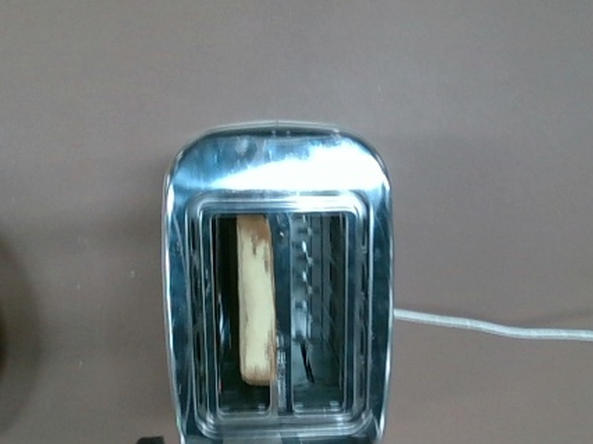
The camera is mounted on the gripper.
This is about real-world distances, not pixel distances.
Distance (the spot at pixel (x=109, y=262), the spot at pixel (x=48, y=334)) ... 0.098 meters.
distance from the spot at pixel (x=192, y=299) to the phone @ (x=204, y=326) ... Can't see any phone.
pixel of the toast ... (x=255, y=297)
